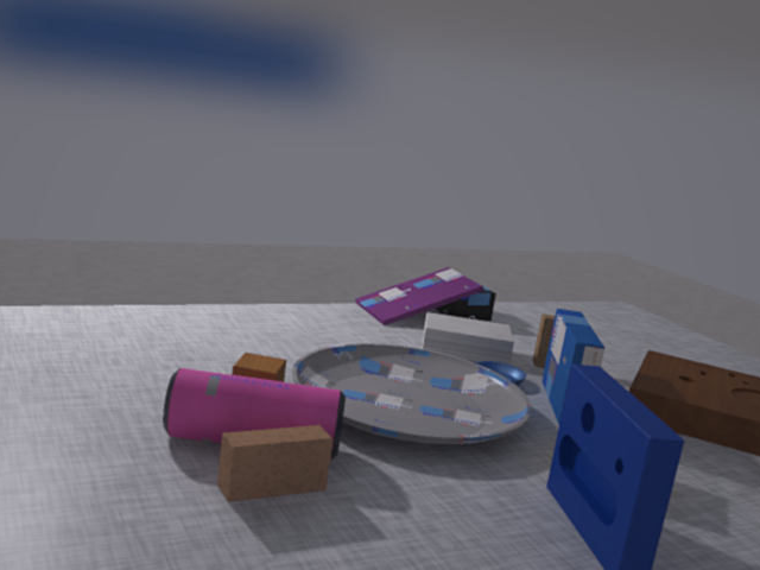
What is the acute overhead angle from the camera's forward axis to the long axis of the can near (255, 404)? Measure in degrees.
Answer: Approximately 88 deg.
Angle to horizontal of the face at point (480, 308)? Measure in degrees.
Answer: Approximately 90 deg.
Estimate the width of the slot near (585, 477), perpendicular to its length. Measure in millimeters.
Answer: Approximately 28 millimeters.
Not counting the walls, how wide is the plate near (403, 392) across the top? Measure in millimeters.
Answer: Approximately 208 millimeters.
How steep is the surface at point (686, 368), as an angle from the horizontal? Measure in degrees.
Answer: Approximately 0 deg.
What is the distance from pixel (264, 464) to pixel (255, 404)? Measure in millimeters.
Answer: Approximately 64 millimeters.
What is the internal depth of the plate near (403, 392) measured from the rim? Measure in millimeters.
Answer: Approximately 19 millimeters.
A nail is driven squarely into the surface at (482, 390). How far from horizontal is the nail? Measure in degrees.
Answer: Approximately 66 deg.
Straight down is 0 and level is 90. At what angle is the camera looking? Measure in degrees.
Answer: Approximately 76 deg.
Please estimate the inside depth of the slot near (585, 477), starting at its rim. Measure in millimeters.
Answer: Approximately 10 millimeters.
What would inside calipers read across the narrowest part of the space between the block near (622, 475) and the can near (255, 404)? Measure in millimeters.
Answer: Approximately 162 millimeters.
